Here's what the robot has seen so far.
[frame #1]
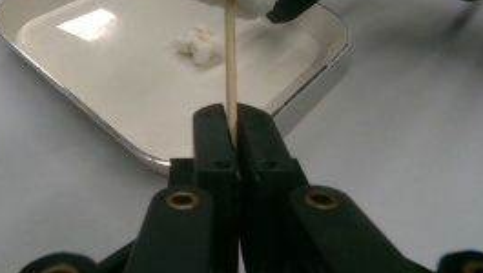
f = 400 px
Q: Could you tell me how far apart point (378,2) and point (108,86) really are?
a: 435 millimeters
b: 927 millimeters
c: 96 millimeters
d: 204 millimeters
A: d: 204 millimeters
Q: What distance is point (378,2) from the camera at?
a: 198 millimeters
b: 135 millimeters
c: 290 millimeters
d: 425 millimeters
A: c: 290 millimeters
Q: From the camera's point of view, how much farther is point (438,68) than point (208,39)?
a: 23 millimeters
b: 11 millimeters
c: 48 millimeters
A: c: 48 millimeters
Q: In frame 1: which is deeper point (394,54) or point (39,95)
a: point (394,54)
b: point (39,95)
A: a: point (394,54)
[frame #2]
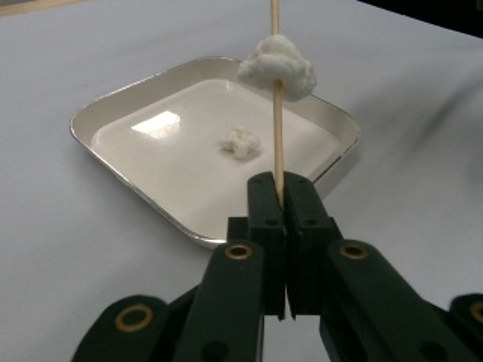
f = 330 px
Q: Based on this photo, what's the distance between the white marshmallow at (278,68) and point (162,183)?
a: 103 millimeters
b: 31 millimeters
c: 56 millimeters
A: a: 103 millimeters
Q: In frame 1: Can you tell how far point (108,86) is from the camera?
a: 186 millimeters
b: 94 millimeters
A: a: 186 millimeters
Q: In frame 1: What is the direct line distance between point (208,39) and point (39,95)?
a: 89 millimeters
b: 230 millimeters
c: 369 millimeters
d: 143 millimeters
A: a: 89 millimeters
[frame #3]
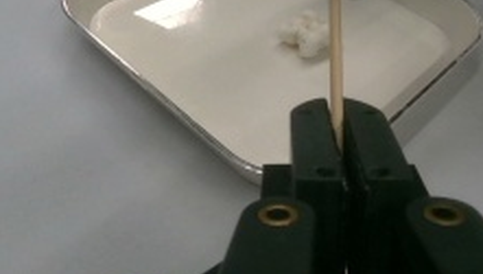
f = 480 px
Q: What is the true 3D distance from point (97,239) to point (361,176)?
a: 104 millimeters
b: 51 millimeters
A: a: 104 millimeters
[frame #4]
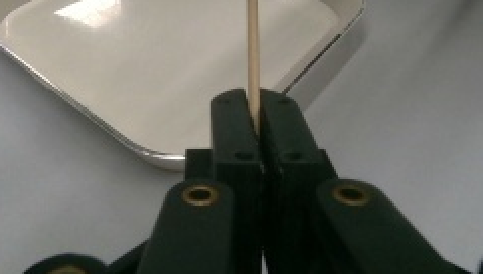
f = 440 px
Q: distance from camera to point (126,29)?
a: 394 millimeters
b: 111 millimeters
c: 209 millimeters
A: c: 209 millimeters
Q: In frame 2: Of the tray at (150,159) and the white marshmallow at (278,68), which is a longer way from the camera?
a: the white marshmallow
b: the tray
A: b: the tray
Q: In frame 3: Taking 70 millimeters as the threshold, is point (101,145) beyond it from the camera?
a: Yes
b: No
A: a: Yes
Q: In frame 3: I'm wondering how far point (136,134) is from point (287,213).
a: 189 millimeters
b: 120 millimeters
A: b: 120 millimeters
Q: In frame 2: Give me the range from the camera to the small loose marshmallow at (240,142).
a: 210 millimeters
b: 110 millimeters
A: a: 210 millimeters
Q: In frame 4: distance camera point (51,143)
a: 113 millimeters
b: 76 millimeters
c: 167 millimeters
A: c: 167 millimeters
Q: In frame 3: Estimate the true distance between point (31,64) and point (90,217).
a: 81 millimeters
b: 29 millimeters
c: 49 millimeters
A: a: 81 millimeters
